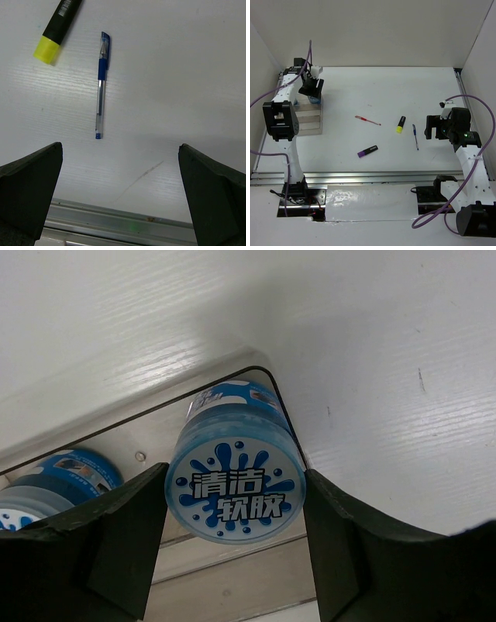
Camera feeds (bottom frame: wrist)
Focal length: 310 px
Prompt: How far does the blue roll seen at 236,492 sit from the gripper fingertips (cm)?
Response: Around 2cm

